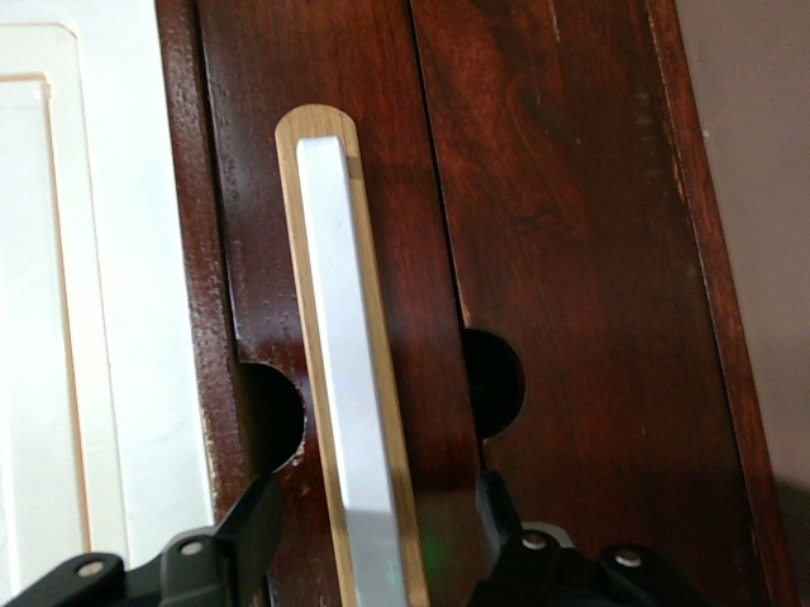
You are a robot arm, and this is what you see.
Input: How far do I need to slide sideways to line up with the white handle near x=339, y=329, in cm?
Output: Left: 0.8 cm.
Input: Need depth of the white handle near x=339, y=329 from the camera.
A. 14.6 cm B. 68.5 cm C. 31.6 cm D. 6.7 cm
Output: A
